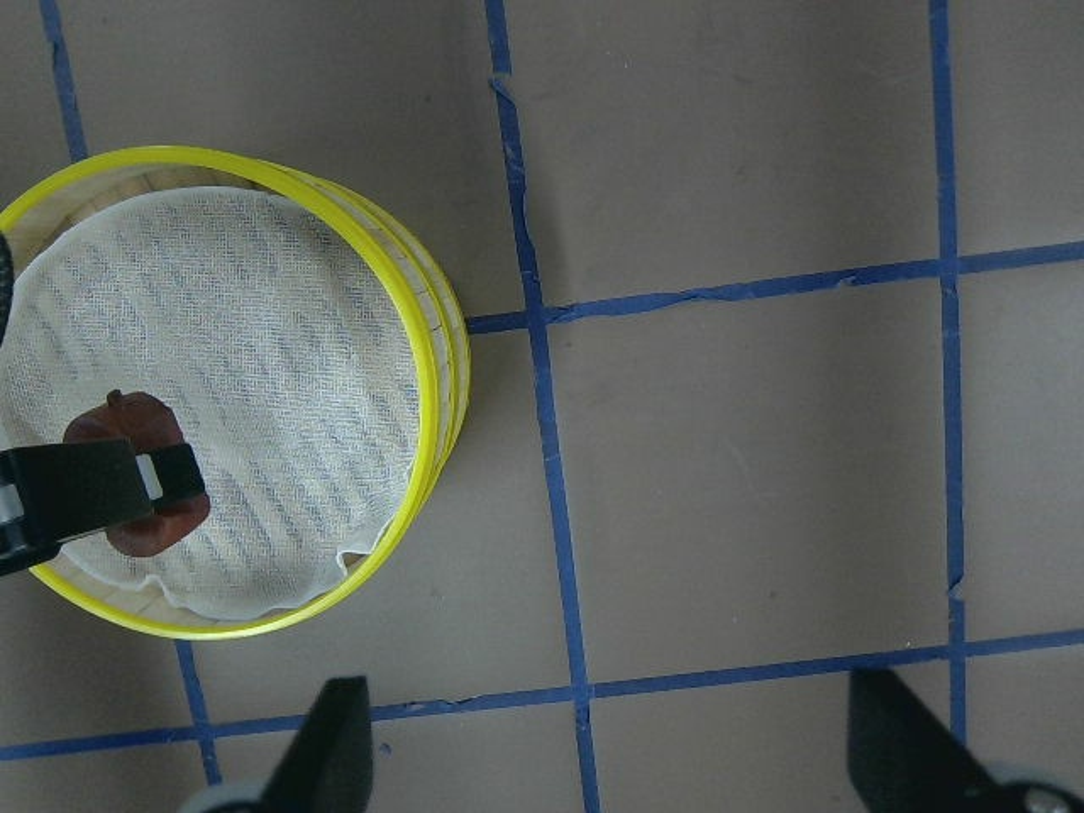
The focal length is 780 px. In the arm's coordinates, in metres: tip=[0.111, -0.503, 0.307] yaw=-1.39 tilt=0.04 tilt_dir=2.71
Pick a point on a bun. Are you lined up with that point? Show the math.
Bun: at (156, 532)
Spot straight below the gripper: (579, 438)
Gap right in the picture ≈ -0.160 m
Gap up in the picture ≈ -0.002 m
Picture right, in the arm's axes = (cos(yaw), sin(yaw)) = (cos(-1.39), sin(-1.39)) = (0.180, -0.984)
Picture up, in the arm's axes = (-sin(yaw), cos(yaw)) = (0.984, 0.180)
Move = gap right · picture right + gap up · picture up = -0.160 · (0.180, -0.984) + (-0.002) · (0.984, 0.180) = (-0.031, 0.157) m
Target = tip + move = (0.111, -0.503) + (-0.031, 0.157) = (0.080, -0.346) m
Length of the move = √((-0.031)² + 0.157²) = 0.160 m
Lined up (within 0.02 m)? 0.160 ≥ 0.02, so no
